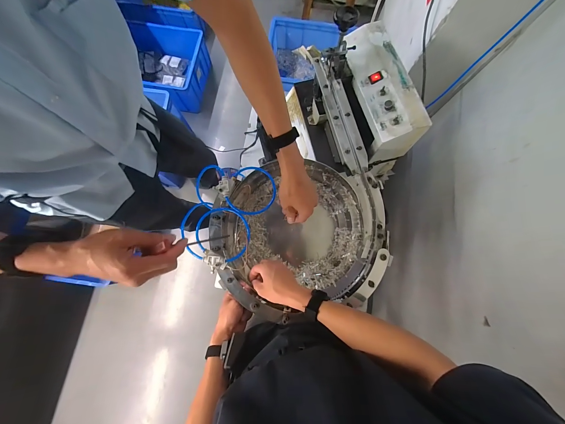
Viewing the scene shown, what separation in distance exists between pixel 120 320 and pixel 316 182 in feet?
4.25

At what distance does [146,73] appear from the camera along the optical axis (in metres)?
1.44

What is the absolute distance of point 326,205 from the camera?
25.95 inches

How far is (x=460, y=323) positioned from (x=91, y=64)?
98.3 cm

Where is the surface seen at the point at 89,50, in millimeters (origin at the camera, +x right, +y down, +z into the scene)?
(-236, -197, 295)

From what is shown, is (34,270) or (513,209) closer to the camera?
(34,270)

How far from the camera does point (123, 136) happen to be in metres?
0.43

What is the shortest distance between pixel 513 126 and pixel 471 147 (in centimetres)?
12.6

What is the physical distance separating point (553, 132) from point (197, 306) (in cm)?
151.7

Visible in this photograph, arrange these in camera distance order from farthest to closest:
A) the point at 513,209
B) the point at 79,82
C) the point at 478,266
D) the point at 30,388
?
the point at 30,388 → the point at 478,266 → the point at 513,209 → the point at 79,82

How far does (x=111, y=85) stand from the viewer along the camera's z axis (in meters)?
0.35

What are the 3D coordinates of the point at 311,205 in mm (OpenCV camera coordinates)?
(61, -14, 515)

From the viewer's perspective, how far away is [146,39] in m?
1.39

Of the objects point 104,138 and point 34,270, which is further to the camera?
point 104,138

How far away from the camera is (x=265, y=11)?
4.767ft

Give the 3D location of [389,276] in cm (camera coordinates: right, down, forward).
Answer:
(51.1, 30.7, 115.6)

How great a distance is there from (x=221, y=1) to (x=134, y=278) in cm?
37.1

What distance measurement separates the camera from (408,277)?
3.203 ft

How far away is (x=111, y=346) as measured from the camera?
1248 mm

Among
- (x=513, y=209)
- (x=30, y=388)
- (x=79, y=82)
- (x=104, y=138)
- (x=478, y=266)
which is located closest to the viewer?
(x=79, y=82)

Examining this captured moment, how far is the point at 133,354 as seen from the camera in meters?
1.26

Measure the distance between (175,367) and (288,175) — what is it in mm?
1363

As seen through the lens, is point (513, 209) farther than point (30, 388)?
No
